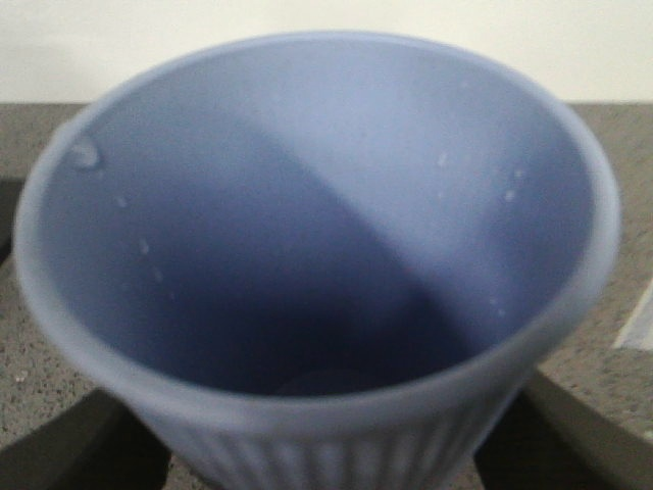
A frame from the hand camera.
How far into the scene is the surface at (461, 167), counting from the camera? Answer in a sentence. Looking through the camera, the surface at (461, 167) is about 4.4 in away.
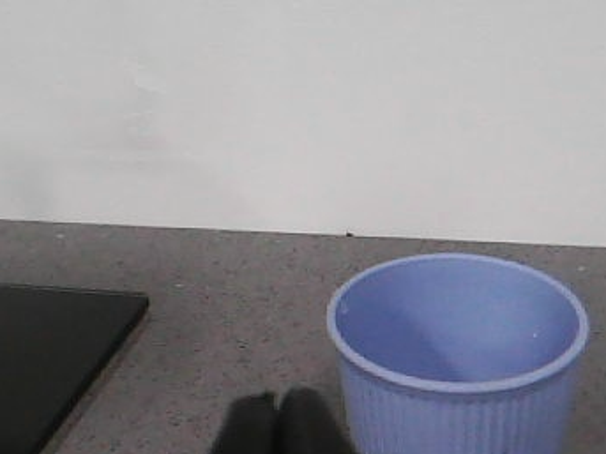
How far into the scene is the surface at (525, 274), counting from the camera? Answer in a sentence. Looking through the camera, the surface at (525, 274) is about 11.9 in away.
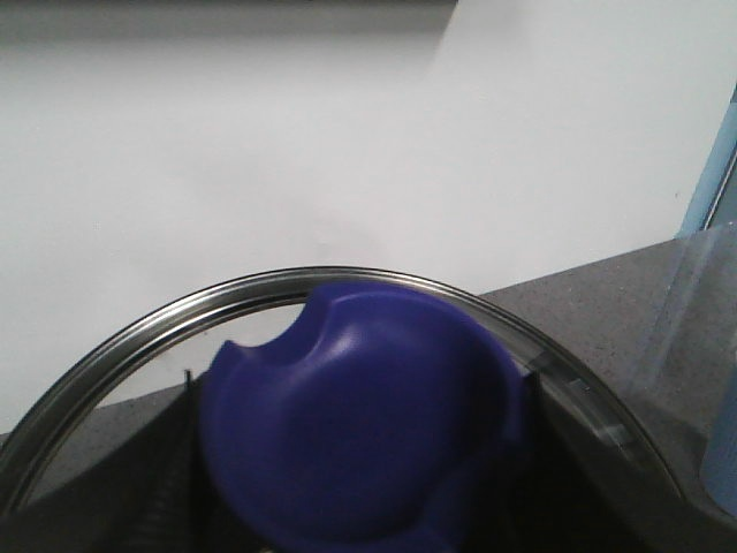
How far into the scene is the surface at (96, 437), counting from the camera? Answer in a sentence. Looking through the camera, the surface at (96, 437) is about 3.3 in away.
